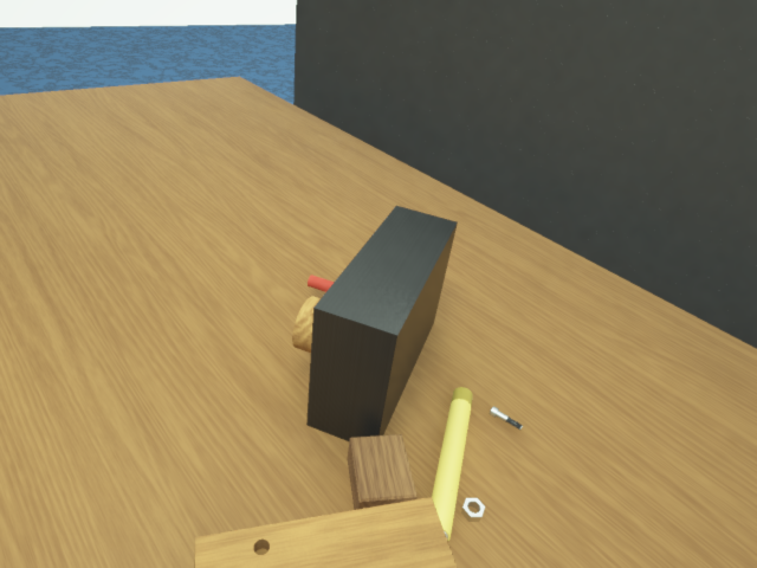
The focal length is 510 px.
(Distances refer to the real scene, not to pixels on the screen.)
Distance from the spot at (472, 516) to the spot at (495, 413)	9cm
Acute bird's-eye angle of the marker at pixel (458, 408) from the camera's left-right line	75°
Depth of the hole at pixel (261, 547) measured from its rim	1cm
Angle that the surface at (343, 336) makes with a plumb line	0°
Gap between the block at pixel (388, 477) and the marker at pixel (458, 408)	1cm
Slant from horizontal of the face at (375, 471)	0°
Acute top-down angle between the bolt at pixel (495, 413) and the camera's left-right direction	36°
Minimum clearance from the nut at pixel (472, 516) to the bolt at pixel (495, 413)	8cm
